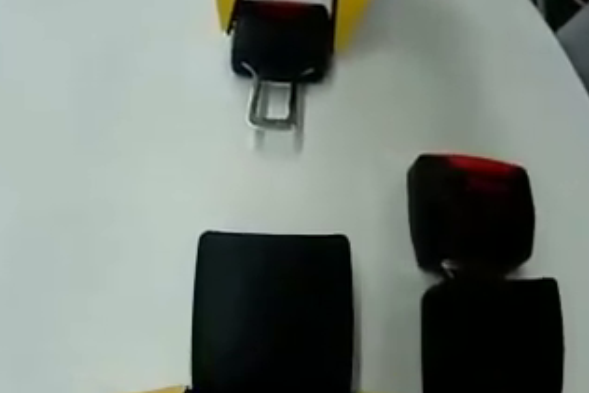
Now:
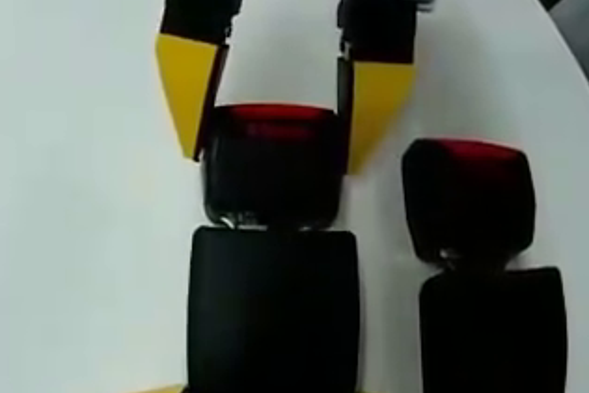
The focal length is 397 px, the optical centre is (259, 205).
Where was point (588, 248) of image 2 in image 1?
[587, 262]
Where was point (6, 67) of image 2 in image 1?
[25, 74]
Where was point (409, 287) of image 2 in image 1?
[410, 296]
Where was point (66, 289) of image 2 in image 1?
[79, 289]
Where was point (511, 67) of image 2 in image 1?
[515, 87]
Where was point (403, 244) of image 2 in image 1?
[405, 255]
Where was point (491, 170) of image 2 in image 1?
[492, 185]
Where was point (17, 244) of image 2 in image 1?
[32, 244]
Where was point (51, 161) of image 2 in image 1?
[68, 165]
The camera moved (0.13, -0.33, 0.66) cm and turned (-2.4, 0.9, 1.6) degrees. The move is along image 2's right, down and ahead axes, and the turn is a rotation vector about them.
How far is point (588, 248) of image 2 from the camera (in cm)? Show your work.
Match in image 1: (587, 262)
Lens distortion: too large to triangulate
Depth by eye ≈ 15.2 cm
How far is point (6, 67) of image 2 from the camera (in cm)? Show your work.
Match in image 1: (25, 74)
Lens distortion: too large to triangulate
Depth by eye ≈ 19.0 cm
